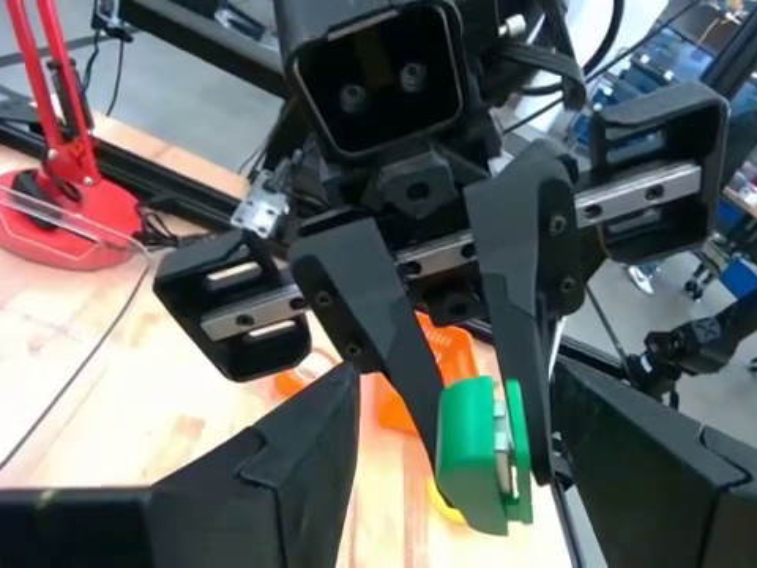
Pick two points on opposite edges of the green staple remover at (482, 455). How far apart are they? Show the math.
Actual span ≈ 1.6 cm
Edge pixels: (436, 457), (529, 453)
Span in pixels = √((529 − 436)² + (457 − 453)²) = 93 px
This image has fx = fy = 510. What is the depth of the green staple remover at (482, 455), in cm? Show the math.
Depth = focal length × actual span / span in pixels = 510 × 1.6 / 93 = 8.8 cm
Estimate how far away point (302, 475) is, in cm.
6.8
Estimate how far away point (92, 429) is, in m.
0.375
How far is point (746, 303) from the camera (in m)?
0.757
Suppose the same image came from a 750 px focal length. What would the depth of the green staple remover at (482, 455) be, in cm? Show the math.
Depth = focal length × actual span / span in pixels = 750 × 1.6 / 93 = 12.9 cm
